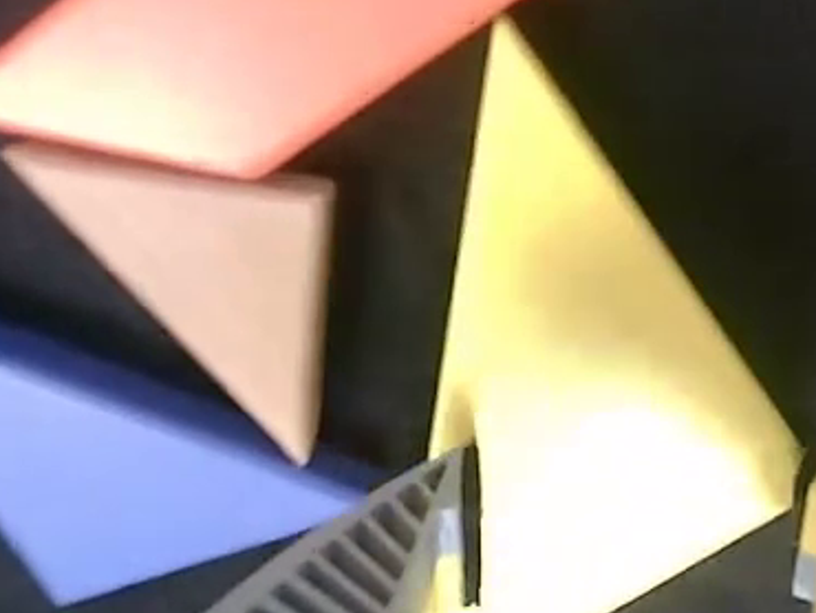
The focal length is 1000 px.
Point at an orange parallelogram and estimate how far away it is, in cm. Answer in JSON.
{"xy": [278, 3], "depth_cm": 10.7}
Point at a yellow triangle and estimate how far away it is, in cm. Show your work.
Pixel: (589, 364)
Edges: (445, 368), (762, 385)
Apparent size = sqrt((762 - 445)^2 + (385 - 368)^2) = 317 px
True size: about 3.9 cm
Depth = focal length * true size / apparent size = 1000 * 3.9 / 317 = 12.3 cm
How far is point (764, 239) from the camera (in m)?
0.118
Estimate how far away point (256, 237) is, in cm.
11.7
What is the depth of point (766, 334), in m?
0.123
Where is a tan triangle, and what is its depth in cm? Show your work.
Pixel: (204, 267)
Edges: (149, 310), (287, 177)
Apparent size = sqrt((287 - 149)^2 + (310 - 177)^2) = 192 px
True size: about 2.4 cm
Depth = focal length * true size / apparent size = 1000 * 2.4 / 192 = 12.5 cm
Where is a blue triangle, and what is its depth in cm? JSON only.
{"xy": [62, 453], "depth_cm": 12.9}
